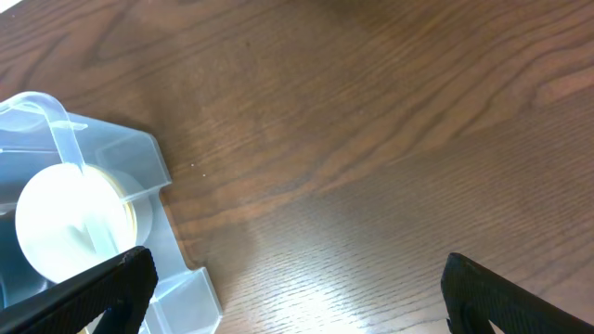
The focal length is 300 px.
The distance from the fingertips to the container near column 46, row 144 is 16 in.
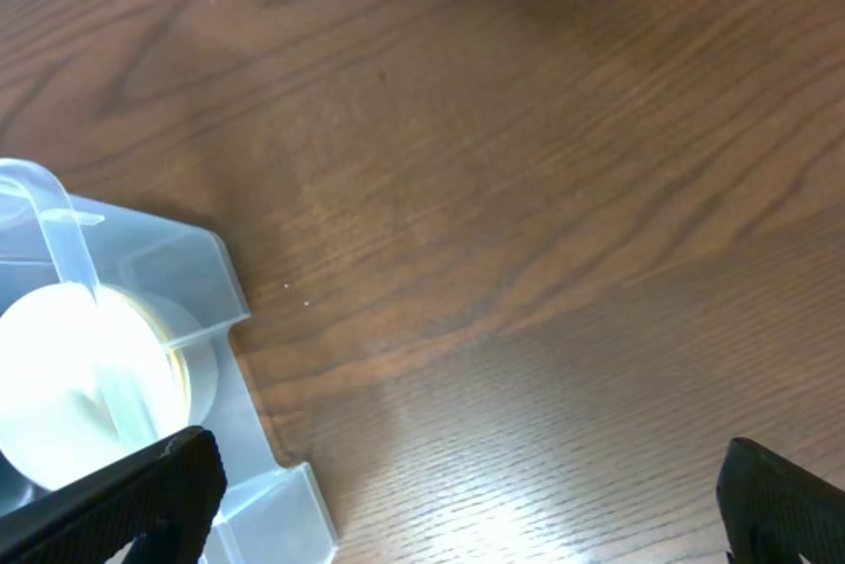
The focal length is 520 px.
The distance from the fingertips to the container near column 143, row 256 is 11 in.
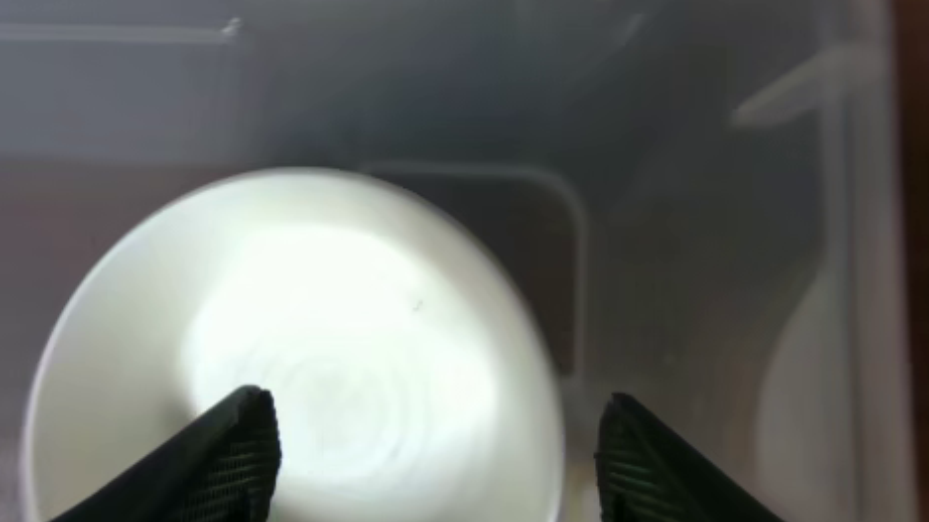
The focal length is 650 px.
The distance from the fingertips to the white bowl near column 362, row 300 is 4 in.
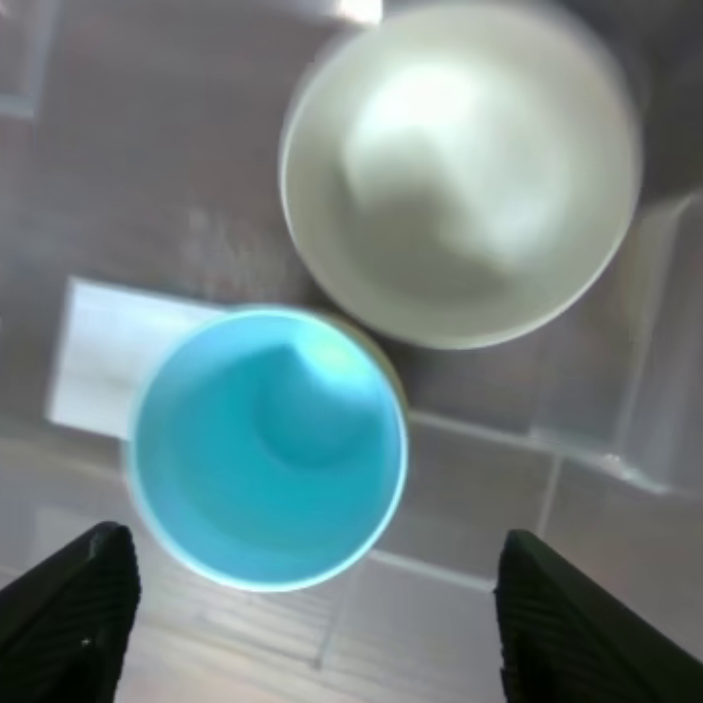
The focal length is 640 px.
The distance from the fingertips to the blue bowl near column 268, row 422 is 7 in.
